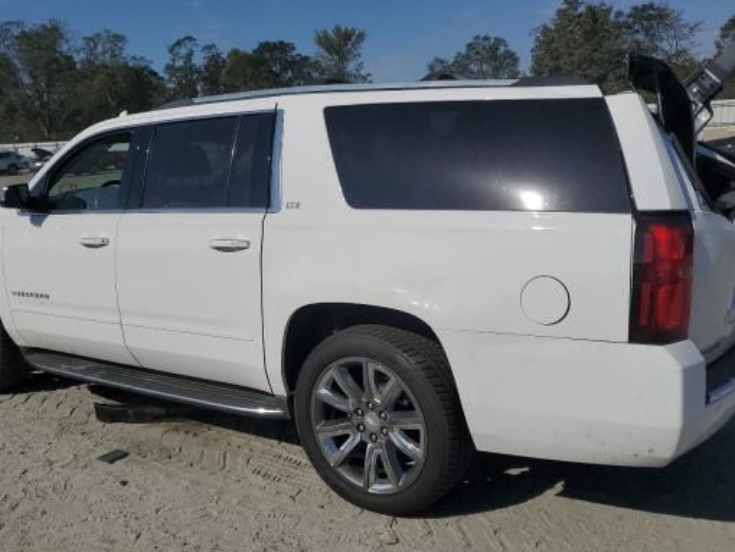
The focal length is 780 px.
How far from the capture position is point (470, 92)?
3.34 metres

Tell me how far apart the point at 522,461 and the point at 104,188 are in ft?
9.50

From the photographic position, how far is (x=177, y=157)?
424 cm

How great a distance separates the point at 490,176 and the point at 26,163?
54.0m

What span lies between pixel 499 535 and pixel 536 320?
3.28 feet

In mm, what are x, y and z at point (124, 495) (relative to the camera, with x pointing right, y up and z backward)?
(-1192, -1075, -3758)

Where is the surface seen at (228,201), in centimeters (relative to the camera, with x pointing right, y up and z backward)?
(-70, 38, -391)

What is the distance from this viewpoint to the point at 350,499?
3.55 m

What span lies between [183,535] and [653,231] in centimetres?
231

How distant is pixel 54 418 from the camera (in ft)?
15.8

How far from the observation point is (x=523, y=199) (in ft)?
9.99

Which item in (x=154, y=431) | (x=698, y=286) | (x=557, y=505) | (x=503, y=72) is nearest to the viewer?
(x=698, y=286)

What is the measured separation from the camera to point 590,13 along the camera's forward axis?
50.7 metres

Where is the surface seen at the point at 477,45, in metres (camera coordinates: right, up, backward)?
(11.04, 23.13, -78.88)

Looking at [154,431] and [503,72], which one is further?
[503,72]

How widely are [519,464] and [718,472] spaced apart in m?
0.95

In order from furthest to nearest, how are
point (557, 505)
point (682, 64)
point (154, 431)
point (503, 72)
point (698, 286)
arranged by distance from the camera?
point (503, 72), point (682, 64), point (154, 431), point (557, 505), point (698, 286)

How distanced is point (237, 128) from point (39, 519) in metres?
2.11

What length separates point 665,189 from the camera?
285 cm

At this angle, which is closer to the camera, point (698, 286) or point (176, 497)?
point (698, 286)

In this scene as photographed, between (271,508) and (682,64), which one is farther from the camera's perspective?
(682,64)

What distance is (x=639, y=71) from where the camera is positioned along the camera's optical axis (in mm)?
3495

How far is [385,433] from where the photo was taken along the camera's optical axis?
3443mm
